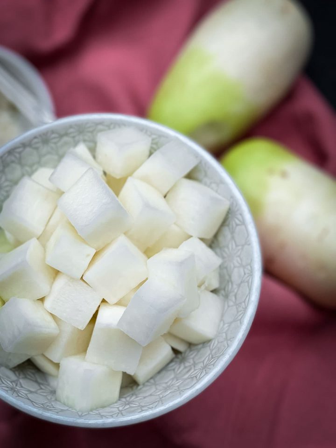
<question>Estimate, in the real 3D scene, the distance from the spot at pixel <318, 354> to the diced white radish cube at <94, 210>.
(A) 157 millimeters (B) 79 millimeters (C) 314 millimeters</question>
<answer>A</answer>
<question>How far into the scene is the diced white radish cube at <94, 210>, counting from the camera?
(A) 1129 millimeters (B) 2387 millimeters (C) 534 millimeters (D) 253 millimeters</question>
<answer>D</answer>
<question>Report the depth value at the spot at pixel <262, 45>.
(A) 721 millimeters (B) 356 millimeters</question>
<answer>B</answer>
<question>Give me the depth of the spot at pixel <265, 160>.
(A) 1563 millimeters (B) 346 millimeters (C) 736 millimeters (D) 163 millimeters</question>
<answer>B</answer>
